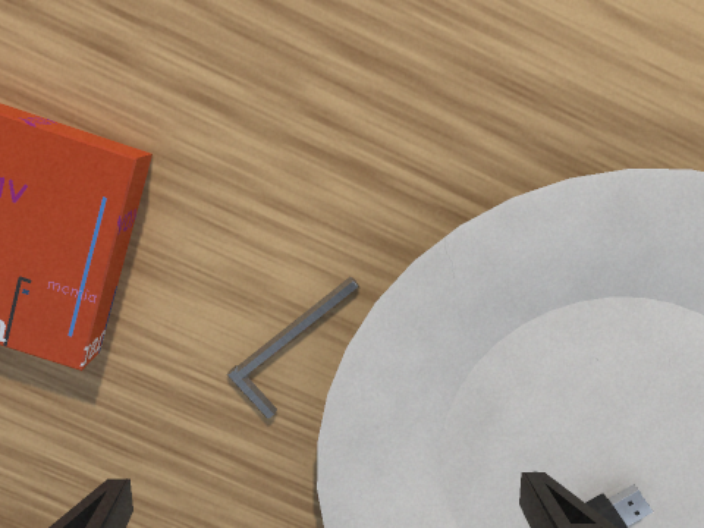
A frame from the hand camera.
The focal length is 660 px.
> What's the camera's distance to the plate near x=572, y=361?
10.2 inches
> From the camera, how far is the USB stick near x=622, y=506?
10.5 inches
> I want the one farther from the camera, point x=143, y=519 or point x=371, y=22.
point x=143, y=519
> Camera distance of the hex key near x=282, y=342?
10.0 inches
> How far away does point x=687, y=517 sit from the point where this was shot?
10.9 inches
